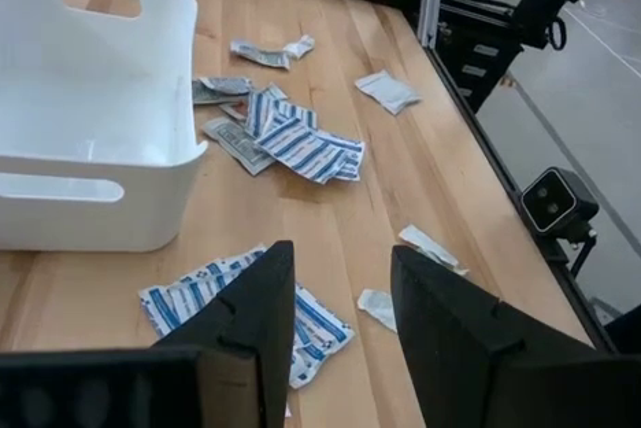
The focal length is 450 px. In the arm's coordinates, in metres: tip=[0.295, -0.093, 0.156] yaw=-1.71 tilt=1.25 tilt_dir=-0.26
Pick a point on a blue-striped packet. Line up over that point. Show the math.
Blue-striped packet: at (293, 144)
Going straight down, the gripper lands: below the picture
Error right in the picture ≈ 0.018 m
Error up in the picture ≈ 0.227 m
Picture right, in the arm's axes = (cos(yaw), sin(yaw)) = (cos(-1.71), sin(-1.71)) = (-0.139, -0.990)
Picture up, in the arm's axes = (-sin(yaw), cos(yaw)) = (0.990, -0.139)
Move = error right * picture right + error up * picture up = 0.018 * (-0.139, -0.990) + 0.227 * (0.990, -0.139) = (0.222, -0.049) m
Goal = tip + move = (0.295, -0.093) + (0.222, -0.049) = (0.517, -0.142) m
Distance to move = sqrt(0.222^2 + (-0.049)^2) = 0.227 m
Already lined up (within 0.02 m)? 0.227 >= 0.02, so no
